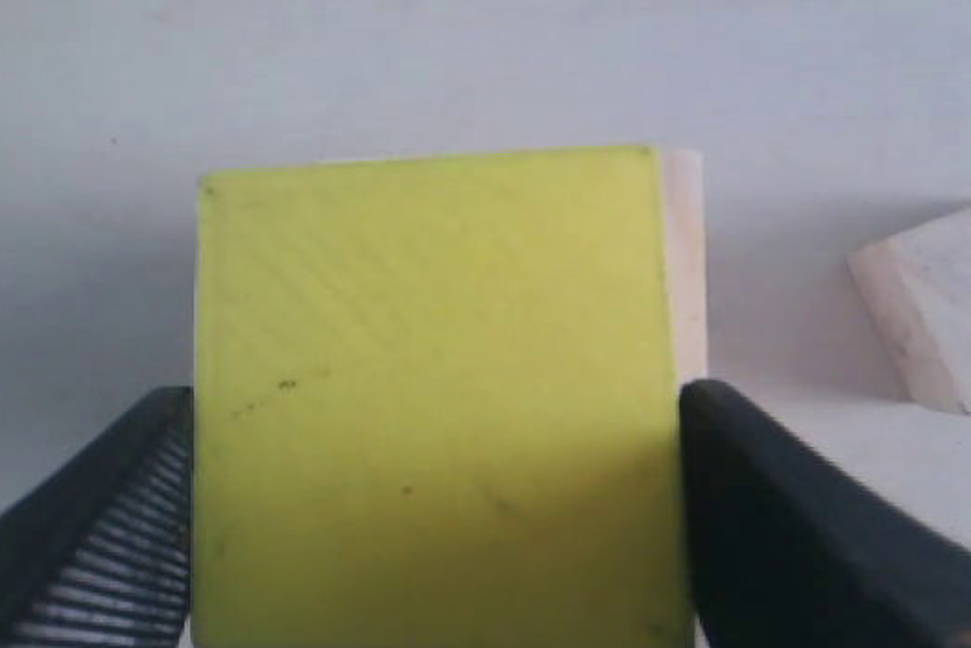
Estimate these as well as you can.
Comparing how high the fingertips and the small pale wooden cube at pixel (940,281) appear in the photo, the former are lower.
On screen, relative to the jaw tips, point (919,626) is lower.
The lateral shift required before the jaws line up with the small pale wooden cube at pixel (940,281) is 11 cm to the right.
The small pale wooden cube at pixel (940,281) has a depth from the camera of 19 cm.
